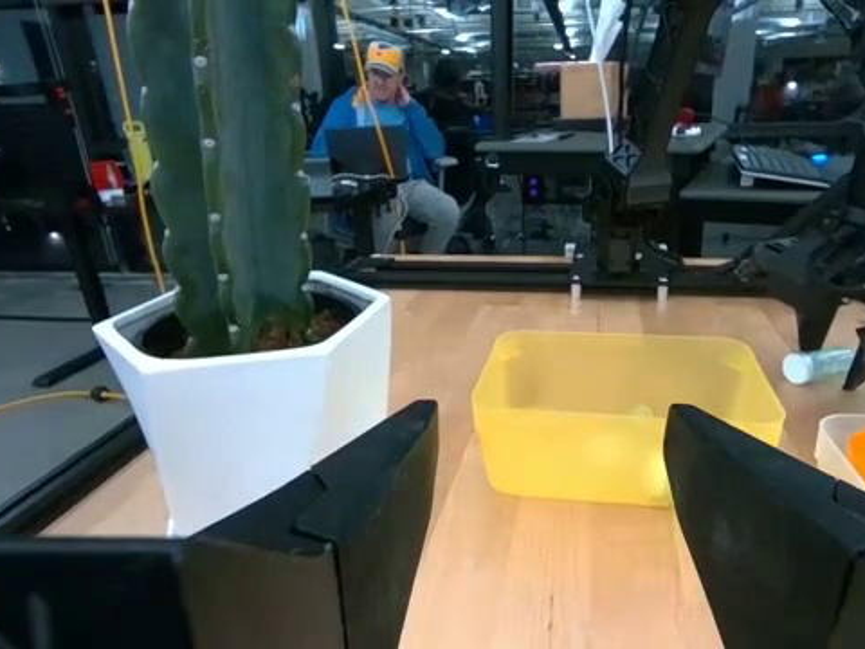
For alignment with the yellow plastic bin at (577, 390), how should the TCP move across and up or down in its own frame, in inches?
Right by 2.0in; down by 6.0in.
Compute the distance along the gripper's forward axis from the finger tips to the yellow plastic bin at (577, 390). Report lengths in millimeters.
333mm.
